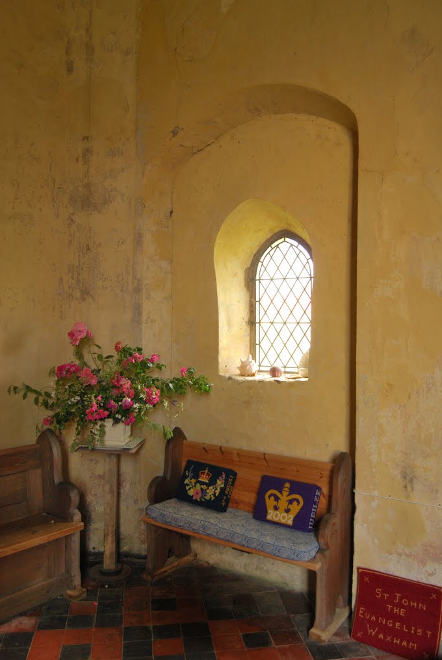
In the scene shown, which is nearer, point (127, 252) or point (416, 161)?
point (416, 161)

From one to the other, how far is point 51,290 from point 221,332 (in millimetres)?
1558

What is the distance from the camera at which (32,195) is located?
472 cm

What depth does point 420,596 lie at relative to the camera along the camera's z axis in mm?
3440

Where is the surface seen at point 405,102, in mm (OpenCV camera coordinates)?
(1206, -1484, 3547)

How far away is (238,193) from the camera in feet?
15.3

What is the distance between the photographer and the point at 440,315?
3435mm

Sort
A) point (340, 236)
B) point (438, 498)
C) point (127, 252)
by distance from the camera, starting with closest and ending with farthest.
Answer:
1. point (438, 498)
2. point (340, 236)
3. point (127, 252)

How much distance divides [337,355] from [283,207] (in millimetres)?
1270

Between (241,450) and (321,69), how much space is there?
117 inches

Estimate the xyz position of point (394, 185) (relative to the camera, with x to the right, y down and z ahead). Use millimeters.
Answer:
(1155, -958, 3612)

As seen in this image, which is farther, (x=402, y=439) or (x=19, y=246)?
(x=19, y=246)

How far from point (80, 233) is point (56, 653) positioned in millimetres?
3270

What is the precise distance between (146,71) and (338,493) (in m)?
3.91

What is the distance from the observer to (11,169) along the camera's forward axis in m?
4.61

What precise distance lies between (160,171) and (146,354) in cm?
169

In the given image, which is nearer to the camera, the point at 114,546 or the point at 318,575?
the point at 318,575

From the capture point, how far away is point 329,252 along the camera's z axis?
4155 mm

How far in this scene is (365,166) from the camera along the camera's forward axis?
372 centimetres

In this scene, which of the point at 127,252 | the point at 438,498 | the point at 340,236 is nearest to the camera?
the point at 438,498

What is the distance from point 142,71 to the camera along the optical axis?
4878mm

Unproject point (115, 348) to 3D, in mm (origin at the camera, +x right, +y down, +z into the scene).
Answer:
(-878, 151, 4524)

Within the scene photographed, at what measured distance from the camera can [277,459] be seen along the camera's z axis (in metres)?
4.29
